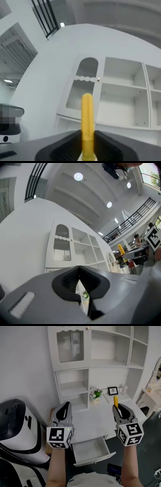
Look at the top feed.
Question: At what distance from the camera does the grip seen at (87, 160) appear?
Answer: I'd say 0.08 m.

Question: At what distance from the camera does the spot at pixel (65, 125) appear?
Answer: I'd say 0.63 m.

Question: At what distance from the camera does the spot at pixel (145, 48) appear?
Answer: I'd say 1.15 m.

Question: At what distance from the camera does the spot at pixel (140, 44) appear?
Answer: I'd say 1.23 m.

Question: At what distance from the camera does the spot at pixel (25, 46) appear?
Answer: I'd say 1.55 m.

